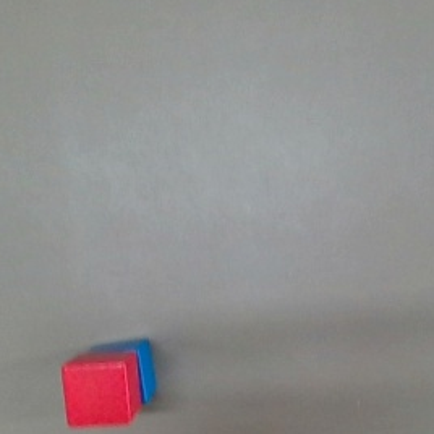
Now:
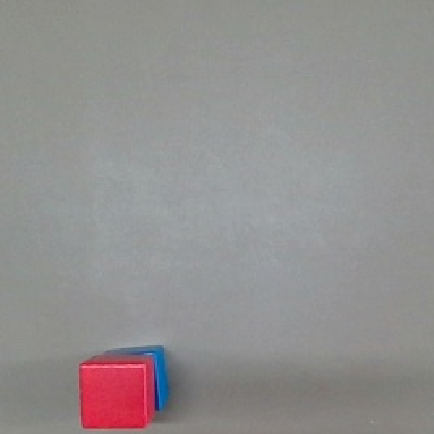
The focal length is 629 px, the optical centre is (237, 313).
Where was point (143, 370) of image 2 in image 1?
[123, 368]
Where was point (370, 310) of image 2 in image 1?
[351, 292]
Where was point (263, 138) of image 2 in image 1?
[235, 124]
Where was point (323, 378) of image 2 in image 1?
[307, 362]
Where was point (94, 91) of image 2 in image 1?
[63, 87]
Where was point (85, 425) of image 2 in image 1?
[70, 424]
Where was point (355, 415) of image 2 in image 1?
[341, 397]
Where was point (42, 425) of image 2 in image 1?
[36, 420]
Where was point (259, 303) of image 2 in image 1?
[241, 291]
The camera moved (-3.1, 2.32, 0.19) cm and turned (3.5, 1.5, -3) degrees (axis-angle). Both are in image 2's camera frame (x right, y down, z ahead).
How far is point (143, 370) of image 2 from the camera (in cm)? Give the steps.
In image 1: (123, 368)
Lens distortion: small
Without the rotation = (123, 368) rotated by (-3.5, -1.5, 3) degrees = (101, 401)
Parallax in x = 101 − 143 = -42 px
Pixels from centre = 101 − 237 = -136 px
Depth = (focal length × move right − pixels from centre × move ahead) / parallax = (629 × (-3.1) − (-136) × 0.19) / (-42) = (-1949.9 − (-25.84)) / (-42) = -1924.06 / (-42) = 45.8 cm
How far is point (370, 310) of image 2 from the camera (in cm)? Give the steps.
In image 1: (351, 292)
Lens distortion: small
Without the rotation = (351, 292) rotated by (-3.5, -1.5, 3) degrees = (334, 336)
Parallax in x = 334 − 370 = -36 px
Pixels from centre = 334 − 237 = 97 px
Depth = (focal length × move right − pixels from centre × move ahead) / parallax = (629 × (-3.1) − 97 × 0.19) / (-36) = (-1949.9 − 18.43) / (-36) = -1968.33 / (-36) = 54.7 cm
